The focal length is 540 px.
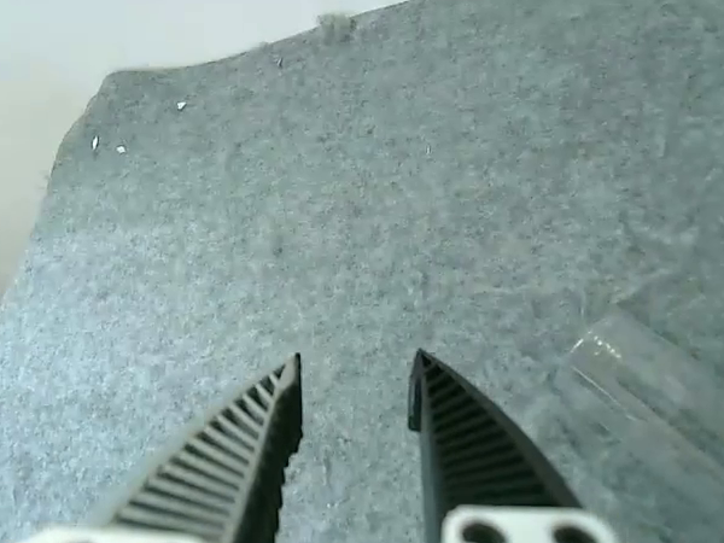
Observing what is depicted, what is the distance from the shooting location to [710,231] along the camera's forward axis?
26.0 centimetres

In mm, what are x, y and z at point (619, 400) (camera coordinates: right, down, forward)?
(113, 56, 239)

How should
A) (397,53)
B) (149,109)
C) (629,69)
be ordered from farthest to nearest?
1. (149,109)
2. (397,53)
3. (629,69)

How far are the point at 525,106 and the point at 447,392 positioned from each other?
26.9cm

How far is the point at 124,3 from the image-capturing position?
51.1 centimetres

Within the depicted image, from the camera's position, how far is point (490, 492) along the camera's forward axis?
0.279 ft

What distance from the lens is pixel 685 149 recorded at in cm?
28.4

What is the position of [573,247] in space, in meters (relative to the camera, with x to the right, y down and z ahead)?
(0.109, -0.012, 0.281)

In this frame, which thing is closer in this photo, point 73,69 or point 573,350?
point 573,350

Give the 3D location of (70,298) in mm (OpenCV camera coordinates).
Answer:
(-223, 21, 417)

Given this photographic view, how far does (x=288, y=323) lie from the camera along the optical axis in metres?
0.327

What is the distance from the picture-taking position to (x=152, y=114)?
494 millimetres

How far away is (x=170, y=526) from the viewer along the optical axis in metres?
0.077

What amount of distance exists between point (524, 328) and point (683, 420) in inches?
3.00

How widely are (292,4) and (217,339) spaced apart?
303 millimetres

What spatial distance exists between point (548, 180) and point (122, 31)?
1.469ft

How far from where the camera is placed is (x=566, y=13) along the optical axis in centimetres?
35.9

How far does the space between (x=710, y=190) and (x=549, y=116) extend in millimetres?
97

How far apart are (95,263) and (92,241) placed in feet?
0.082

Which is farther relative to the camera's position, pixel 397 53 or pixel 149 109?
pixel 149 109

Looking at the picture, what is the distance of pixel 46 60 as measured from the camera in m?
0.582

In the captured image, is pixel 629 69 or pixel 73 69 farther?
pixel 73 69

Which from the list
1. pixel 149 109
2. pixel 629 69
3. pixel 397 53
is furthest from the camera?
pixel 149 109
